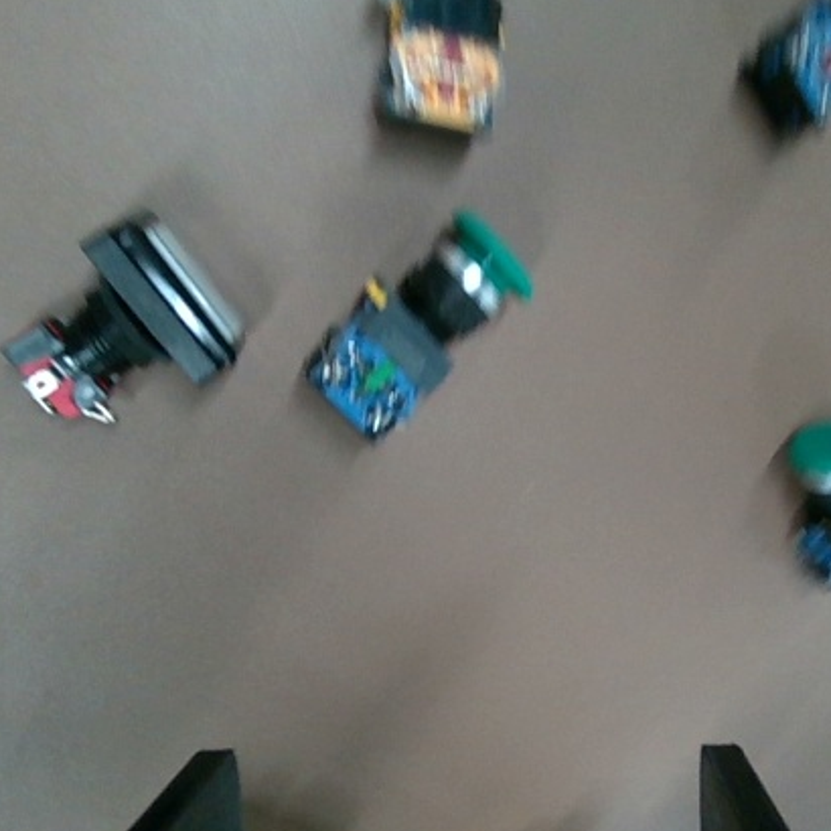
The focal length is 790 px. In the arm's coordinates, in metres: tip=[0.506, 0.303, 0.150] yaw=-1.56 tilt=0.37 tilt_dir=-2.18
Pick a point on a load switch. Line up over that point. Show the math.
Load switch: pixel (404, 347)
Spot straight below the gripper: (368, 511)
Error right in the picture ≈ 0.013 m
Error up in the picture ≈ 0.066 m
Picture right, in the arm's axes = (cos(yaw), sin(yaw)) = (cos(-1.56), sin(-1.56)) = (0.011, -1.000)
Picture up, in the arm's axes = (-sin(yaw), cos(yaw)) = (1.000, 0.011)
Move = error right · picture right + error up · picture up = 0.013 · (0.011, -1.000) + 0.066 · (1.000, 0.011) = (0.066, -0.012) m
Goal = tip + move = (0.506, 0.303) + (0.066, -0.012) = (0.572, 0.291) m
Distance to move = √(0.066² + (-0.012)²) = 0.067 m
Already lined up (within 0.02 m)? 0.067 ≥ 0.02, so no
